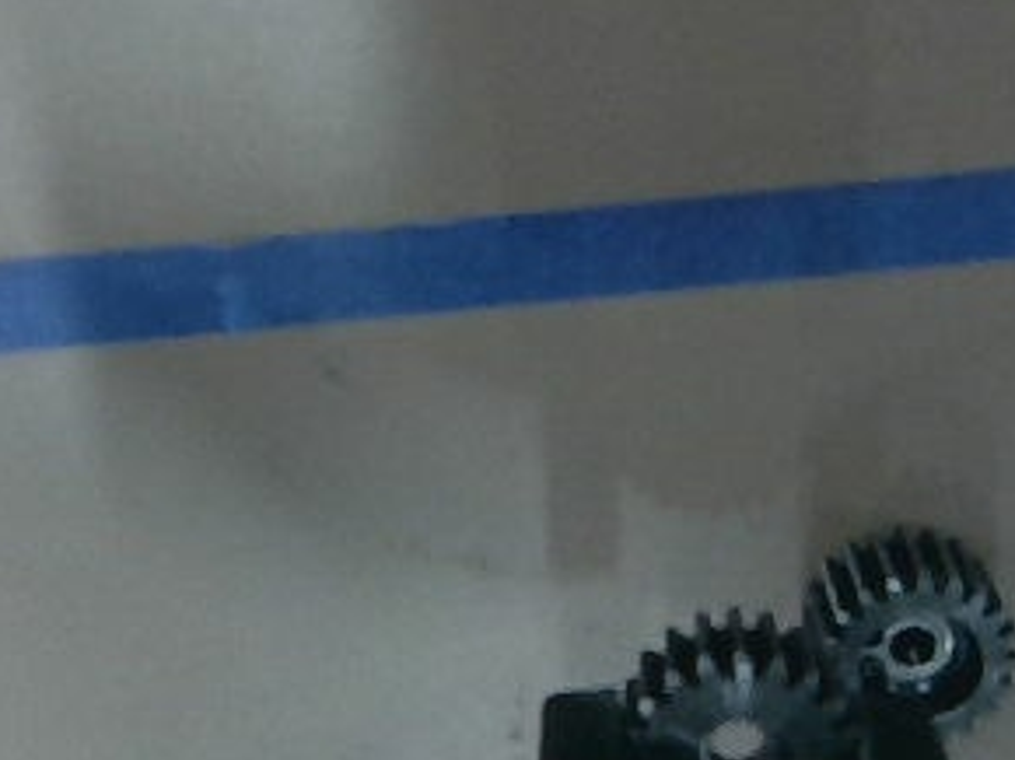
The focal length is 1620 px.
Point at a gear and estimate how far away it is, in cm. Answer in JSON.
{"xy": [904, 611], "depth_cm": 16.9}
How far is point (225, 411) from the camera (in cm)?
17.0
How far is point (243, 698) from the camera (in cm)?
18.0
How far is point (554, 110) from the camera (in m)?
0.162
